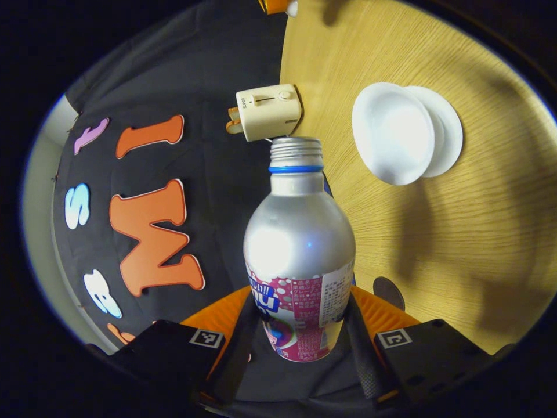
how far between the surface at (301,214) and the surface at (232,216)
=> 43.3 cm
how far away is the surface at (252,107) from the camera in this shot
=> 35.0 cm
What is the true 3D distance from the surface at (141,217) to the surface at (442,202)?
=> 65.1 cm
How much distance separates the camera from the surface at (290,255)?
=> 7.4 cm
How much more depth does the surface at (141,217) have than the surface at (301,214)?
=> 37.2 cm
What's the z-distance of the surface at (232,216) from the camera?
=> 49.0 cm
